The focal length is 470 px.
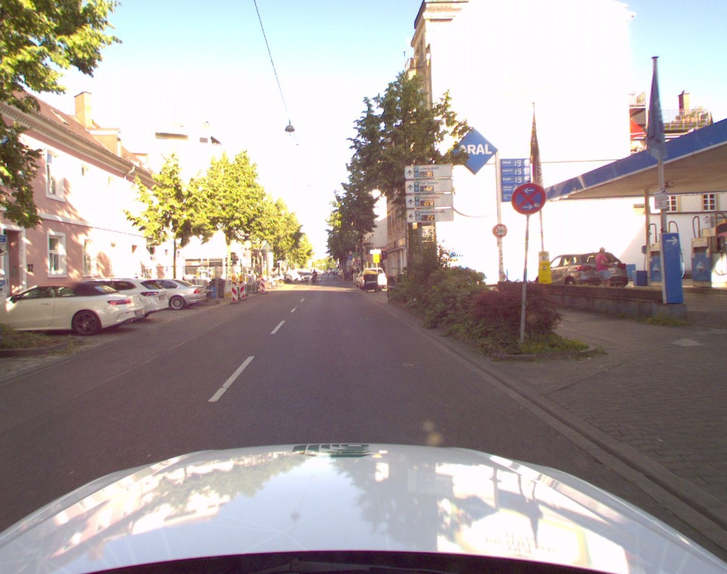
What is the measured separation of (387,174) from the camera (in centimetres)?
1882

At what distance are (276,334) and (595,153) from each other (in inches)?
1117

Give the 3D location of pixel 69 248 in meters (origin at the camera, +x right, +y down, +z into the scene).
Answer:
(-14.32, -1.86, 21.49)

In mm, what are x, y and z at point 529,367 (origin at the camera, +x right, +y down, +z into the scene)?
(2406, 1162, 7225)

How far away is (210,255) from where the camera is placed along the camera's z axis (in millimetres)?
54948

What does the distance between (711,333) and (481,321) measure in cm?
405

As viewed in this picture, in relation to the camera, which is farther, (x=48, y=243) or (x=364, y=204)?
(x=364, y=204)

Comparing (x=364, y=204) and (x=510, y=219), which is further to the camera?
(x=364, y=204)

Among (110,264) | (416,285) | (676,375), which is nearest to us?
(676,375)

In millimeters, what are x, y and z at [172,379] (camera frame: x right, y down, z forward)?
(-2905, 1371, 6894)

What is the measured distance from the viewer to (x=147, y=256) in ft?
102

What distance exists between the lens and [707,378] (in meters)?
6.16

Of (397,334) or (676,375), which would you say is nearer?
(676,375)

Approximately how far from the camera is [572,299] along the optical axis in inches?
571

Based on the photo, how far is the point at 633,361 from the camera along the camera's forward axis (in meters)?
7.30

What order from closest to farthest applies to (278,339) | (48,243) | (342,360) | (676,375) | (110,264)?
(676,375)
(342,360)
(278,339)
(48,243)
(110,264)

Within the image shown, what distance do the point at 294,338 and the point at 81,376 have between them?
4.55 metres

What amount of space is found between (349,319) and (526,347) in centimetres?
758

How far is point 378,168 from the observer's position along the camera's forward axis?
18.3 metres

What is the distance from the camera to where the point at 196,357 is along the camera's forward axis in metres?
8.61

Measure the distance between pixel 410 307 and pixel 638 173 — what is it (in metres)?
8.47

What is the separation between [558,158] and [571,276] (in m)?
17.6

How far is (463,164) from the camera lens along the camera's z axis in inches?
775
